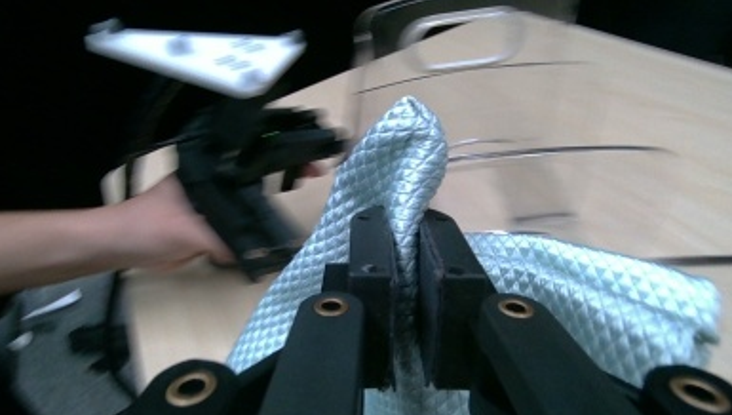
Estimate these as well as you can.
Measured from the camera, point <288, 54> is 21.9 cm away.
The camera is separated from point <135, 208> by 26.1 cm.
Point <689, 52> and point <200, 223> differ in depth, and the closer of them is point <200, 223>.
